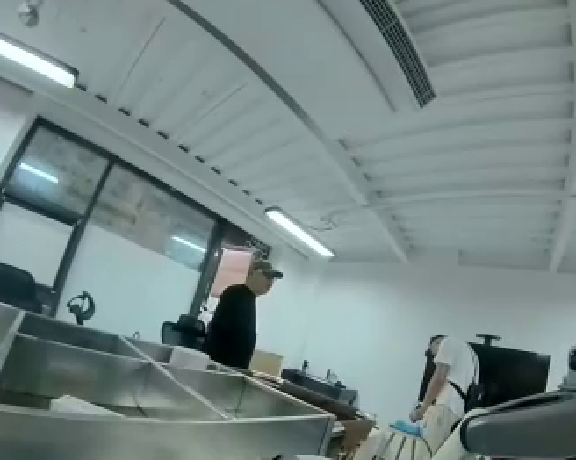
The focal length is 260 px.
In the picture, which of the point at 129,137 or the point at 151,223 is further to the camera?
the point at 151,223

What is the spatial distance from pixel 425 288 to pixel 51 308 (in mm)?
4399

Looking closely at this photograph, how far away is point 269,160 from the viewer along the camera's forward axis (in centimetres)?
282.5

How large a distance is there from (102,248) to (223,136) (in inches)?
69.19

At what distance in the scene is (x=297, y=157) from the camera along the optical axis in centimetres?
266.9

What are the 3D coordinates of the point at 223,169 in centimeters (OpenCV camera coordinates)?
(-73.8, -73.1, 316.7)

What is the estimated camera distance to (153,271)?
2956mm

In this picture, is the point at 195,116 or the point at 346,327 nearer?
the point at 195,116

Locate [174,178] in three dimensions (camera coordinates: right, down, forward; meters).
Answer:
(-1.326, -0.666, 3.106)

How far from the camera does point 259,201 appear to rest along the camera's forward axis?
3660 millimetres

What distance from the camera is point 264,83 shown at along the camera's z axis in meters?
1.730

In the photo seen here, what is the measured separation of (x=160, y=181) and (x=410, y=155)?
2.722 metres

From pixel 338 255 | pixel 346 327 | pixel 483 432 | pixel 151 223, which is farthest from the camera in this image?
pixel 338 255

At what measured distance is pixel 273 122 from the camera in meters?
2.328

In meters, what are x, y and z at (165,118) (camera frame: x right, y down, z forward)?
(-1.160, -1.155, 2.526)

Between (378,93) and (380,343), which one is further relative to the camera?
(380,343)

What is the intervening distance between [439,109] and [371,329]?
8.880 ft

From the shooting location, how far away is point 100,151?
2.659m

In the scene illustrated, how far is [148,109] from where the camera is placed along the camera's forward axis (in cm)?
244.4

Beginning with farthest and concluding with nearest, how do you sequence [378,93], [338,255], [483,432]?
[338,255] > [378,93] > [483,432]

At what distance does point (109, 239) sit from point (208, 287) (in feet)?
4.492

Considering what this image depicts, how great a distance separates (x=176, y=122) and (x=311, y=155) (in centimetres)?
135.0

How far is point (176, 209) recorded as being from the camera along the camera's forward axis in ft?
10.778
